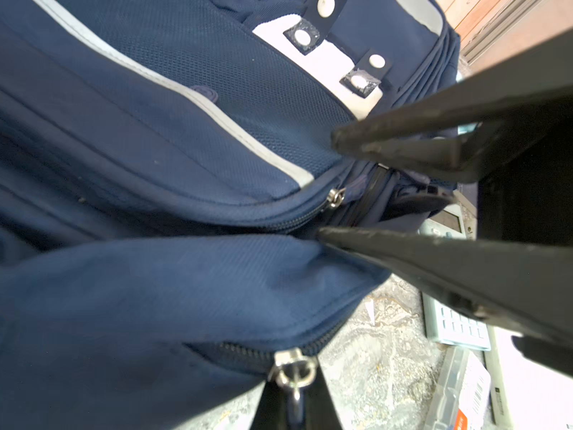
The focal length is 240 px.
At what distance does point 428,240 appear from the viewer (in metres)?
0.072

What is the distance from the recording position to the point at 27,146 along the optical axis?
79 millimetres

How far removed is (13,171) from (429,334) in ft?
0.976

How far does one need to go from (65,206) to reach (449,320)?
29.5 cm

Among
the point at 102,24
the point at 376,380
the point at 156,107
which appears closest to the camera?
the point at 156,107

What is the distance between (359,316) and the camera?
0.208m

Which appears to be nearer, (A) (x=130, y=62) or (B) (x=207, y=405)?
(B) (x=207, y=405)

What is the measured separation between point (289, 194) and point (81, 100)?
7.8 cm

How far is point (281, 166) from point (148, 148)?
0.048 metres

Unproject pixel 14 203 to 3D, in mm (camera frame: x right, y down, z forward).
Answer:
(-86, -3, 79)

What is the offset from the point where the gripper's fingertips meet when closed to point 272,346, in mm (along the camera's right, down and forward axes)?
(-6, -18, -24)

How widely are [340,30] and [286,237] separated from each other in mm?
217

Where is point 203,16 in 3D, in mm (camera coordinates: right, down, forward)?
(-53, -120, 161)

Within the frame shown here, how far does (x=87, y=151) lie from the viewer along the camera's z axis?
3.06 inches

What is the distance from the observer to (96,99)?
8.9 centimetres

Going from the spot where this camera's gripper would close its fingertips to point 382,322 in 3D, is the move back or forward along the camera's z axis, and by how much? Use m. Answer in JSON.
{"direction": "forward", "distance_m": 0.123}

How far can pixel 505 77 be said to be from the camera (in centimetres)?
6.6

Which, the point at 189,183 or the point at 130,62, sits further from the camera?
the point at 130,62

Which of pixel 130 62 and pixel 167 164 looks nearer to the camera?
pixel 167 164

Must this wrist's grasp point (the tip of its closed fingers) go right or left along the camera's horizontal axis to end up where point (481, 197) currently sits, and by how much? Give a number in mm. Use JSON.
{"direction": "right", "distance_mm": 91}

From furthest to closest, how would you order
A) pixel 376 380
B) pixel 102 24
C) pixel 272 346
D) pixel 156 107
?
pixel 376 380 > pixel 102 24 > pixel 156 107 > pixel 272 346

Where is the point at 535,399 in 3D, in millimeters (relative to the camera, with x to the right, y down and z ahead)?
(263, 181, 239)

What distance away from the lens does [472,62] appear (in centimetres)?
64.9

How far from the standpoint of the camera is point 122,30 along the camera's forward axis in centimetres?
12.5

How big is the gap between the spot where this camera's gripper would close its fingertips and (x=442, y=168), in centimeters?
10.2

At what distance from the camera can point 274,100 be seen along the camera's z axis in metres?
0.145
